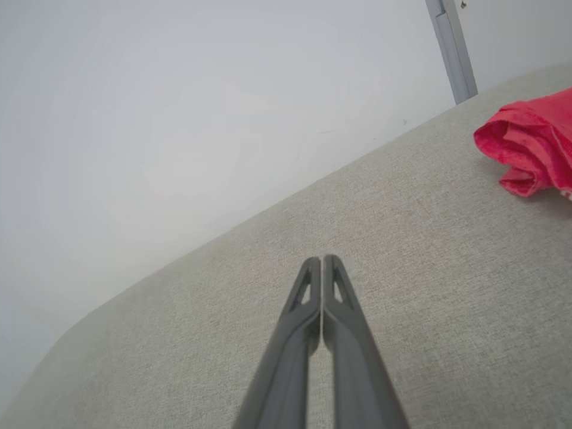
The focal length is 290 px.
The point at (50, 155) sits 53.8 cm from the camera.
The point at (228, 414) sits 22.5 cm from the camera.
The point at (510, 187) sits 20.7 cm from the camera.
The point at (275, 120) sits 56.5 cm from the camera.
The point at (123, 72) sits 50.1 cm from the camera.
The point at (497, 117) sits 20.3 cm from the camera.
